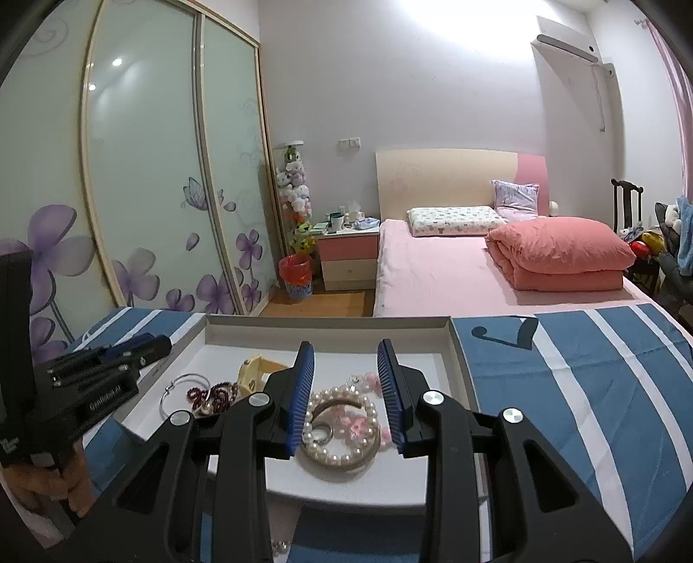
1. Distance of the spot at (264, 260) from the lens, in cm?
The depth is 203 cm.
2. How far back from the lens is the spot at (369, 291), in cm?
It's 204 cm away.
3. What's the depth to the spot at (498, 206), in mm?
The camera is 1771 mm from the spot at (498, 206).
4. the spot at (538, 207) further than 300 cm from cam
No
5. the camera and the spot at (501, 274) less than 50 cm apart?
No
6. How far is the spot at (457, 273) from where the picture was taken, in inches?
Depth: 46 in.
